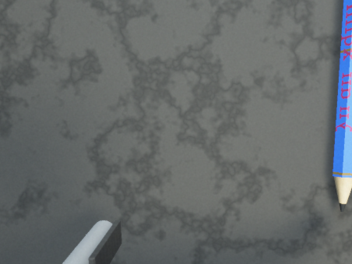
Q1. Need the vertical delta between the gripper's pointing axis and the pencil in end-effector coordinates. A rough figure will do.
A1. Up: 5 centimeters

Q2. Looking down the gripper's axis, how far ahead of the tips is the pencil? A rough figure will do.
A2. About 3 centimeters

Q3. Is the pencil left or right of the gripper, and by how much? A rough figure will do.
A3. Right: 5 centimeters

